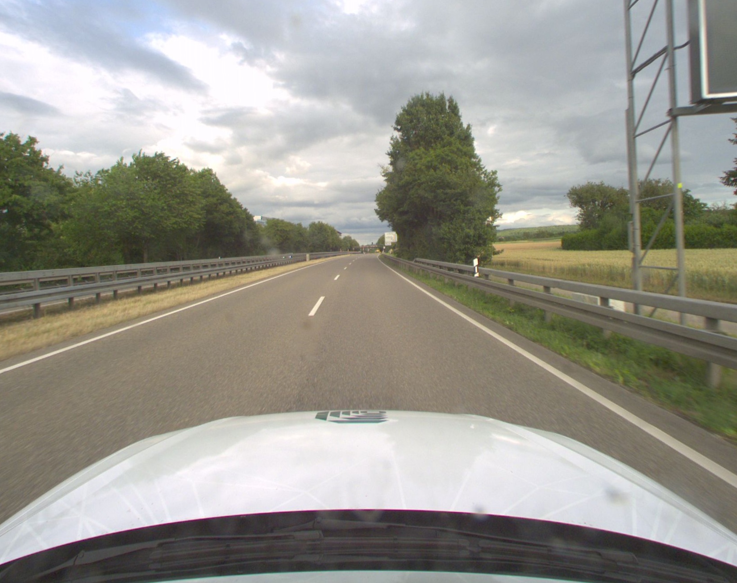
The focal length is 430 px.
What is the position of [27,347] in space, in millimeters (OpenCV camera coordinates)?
(-5461, 876, 6730)

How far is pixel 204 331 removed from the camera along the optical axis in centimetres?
805

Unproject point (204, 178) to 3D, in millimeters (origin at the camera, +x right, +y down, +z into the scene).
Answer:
(-20593, -13883, 51767)

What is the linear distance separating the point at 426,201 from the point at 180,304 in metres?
18.6

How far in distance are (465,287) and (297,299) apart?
5906 mm

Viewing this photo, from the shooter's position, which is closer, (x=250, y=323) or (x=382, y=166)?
(x=250, y=323)

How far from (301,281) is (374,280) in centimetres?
351

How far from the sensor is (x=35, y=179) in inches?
973

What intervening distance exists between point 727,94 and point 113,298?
16.5 m

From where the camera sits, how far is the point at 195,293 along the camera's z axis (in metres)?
15.1

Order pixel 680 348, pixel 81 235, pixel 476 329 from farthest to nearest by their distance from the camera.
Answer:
pixel 81 235 → pixel 476 329 → pixel 680 348

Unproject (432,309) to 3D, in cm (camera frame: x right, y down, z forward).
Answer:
(154, 41, 1086)

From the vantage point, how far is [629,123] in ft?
22.5

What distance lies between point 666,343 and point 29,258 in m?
34.0

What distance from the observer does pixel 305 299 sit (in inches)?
522

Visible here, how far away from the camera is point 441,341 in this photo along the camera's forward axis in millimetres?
7167

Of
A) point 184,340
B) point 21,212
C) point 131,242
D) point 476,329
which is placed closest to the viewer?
point 184,340

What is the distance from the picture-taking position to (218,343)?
7.07m

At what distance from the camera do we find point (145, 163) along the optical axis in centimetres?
3823

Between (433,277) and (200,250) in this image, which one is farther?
(200,250)

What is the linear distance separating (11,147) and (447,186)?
91.6 feet

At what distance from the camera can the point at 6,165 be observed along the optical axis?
78.1 feet

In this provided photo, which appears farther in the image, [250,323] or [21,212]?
[21,212]
